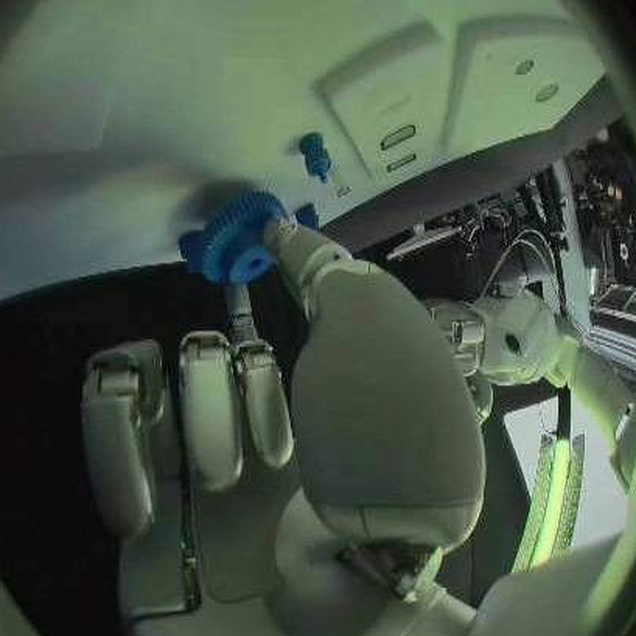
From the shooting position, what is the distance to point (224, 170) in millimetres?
92

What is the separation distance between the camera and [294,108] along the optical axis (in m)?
0.07

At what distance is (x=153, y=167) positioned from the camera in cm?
6.2

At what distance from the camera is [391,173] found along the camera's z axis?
0.16 meters

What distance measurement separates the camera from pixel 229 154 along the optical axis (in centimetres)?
8.3

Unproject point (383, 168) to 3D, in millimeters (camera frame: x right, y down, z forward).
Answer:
(52, -92, 143)

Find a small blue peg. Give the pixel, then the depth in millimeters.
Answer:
[313, 151], 98 millimeters

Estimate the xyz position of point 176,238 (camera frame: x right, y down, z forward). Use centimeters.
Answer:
(-10.3, -4.8, 12.7)

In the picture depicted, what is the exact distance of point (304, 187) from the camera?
150mm

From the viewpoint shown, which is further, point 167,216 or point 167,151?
point 167,216

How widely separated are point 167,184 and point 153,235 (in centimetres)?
4.7

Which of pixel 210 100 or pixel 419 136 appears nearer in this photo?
pixel 210 100

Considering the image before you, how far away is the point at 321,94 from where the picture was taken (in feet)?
0.23

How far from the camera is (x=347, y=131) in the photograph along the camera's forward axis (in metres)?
0.09

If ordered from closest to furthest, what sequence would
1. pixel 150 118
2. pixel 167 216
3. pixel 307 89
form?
1. pixel 150 118
2. pixel 307 89
3. pixel 167 216

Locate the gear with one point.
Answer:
[238, 240]

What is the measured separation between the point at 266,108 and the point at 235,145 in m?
0.02

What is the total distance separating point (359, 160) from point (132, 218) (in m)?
0.15
